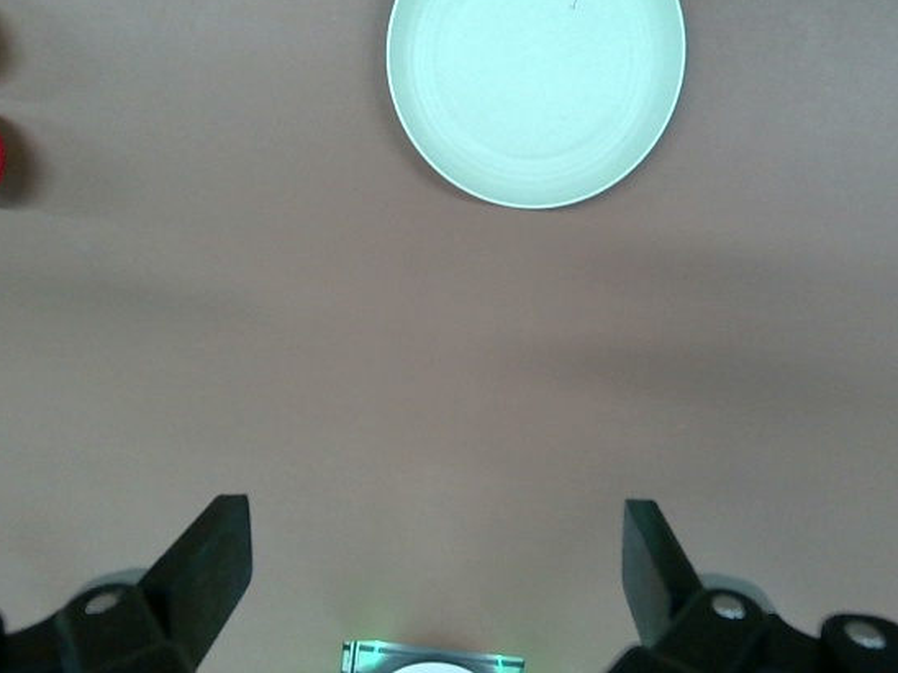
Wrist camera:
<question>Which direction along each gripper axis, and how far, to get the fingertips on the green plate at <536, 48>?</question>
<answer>5.5 cm right, 20.3 cm up, 35.4 cm forward</answer>
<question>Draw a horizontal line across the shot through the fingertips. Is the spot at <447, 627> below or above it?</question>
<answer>below</answer>
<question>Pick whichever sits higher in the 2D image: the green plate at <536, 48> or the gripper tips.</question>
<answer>the green plate at <536, 48></answer>
